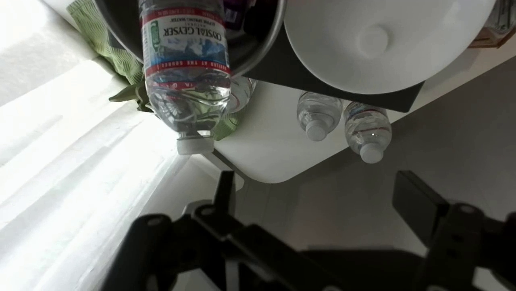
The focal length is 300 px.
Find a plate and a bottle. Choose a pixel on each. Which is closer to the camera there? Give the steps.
Plate: pixel (373, 45), depth ~ 28.2 cm
Bottle: pixel (183, 31), depth ~ 19.5 cm
Comparison: 19.5 < 28.2
Answer: bottle
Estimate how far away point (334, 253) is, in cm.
9.5
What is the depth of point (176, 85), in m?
0.201
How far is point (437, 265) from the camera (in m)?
0.078
